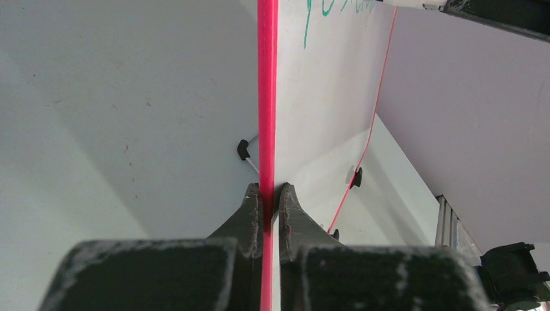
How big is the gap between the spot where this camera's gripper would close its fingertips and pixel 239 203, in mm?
157

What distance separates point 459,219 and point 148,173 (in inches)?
32.18

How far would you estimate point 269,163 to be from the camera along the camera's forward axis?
118mm

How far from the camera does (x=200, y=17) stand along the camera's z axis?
0.414 m

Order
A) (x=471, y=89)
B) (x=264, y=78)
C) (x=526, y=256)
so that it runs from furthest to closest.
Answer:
(x=471, y=89) > (x=526, y=256) > (x=264, y=78)

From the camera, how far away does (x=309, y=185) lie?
0.620 feet

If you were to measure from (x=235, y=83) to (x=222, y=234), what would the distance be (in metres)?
0.339

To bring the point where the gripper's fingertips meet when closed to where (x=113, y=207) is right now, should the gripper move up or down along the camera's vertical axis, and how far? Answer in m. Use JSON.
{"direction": "down", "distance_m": 0.021}

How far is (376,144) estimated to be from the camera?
2.077 ft

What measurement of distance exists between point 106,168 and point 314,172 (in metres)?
0.167

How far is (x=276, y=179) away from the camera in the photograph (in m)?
0.131

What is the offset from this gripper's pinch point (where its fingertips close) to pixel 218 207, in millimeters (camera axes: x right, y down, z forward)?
(-56, 32, 129)

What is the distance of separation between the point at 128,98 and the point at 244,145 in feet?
0.437

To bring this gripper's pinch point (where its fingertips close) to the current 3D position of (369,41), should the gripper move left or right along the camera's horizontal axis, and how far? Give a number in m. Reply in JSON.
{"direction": "right", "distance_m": 0.089}

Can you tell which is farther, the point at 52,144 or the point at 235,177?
the point at 235,177

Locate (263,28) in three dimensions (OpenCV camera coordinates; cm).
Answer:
(-0.5, -4.3, 9.3)

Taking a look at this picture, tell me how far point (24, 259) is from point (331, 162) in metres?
0.219

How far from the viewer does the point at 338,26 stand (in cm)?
16.2

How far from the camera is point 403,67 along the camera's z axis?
28.01 inches

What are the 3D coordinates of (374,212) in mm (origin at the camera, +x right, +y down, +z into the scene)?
(169, 98, 483)

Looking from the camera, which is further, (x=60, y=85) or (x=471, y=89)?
(x=471, y=89)

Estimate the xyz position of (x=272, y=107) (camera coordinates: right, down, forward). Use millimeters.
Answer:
(-2, -19, 108)

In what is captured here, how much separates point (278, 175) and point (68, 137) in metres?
0.186

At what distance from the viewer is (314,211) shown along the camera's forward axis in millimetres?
222

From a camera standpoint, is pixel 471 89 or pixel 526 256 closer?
pixel 526 256

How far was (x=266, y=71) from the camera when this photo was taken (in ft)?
0.329

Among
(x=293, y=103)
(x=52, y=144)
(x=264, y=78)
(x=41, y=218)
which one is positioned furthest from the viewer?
(x=52, y=144)
